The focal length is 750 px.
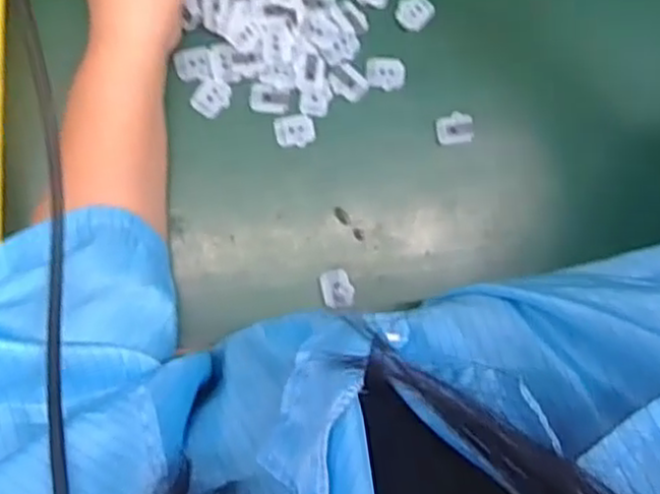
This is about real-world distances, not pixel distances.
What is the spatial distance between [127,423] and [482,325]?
0.151 m

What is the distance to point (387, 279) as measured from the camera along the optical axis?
43.0cm

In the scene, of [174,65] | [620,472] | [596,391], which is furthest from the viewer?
[174,65]

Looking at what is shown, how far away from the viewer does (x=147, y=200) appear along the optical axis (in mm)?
383

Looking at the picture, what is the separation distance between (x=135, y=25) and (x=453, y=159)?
19.2 cm

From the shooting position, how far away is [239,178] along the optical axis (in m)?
0.421

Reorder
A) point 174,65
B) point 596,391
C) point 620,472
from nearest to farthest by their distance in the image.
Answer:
point 620,472 → point 596,391 → point 174,65

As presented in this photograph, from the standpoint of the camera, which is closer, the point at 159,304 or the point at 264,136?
the point at 159,304

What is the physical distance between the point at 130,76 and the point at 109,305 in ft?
0.371

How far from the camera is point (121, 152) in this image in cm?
37.0

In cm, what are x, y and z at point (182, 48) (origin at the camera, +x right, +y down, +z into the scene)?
(-8.3, -11.1, 41.8)

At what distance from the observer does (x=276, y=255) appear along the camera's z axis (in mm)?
420

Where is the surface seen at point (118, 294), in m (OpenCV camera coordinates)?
(-0.099, 0.022, 0.352)

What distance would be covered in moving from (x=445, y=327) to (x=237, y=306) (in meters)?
0.134

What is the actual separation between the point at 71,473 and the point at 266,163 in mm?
205

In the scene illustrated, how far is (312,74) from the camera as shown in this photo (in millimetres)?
425

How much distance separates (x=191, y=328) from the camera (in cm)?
41.9

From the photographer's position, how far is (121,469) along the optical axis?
277mm

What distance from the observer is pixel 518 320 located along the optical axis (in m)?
0.317

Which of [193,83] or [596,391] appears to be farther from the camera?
[193,83]

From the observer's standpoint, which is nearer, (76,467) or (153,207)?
(76,467)

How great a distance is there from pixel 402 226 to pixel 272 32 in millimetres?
133

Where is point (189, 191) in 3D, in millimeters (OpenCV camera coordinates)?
(-78, -31, 419)
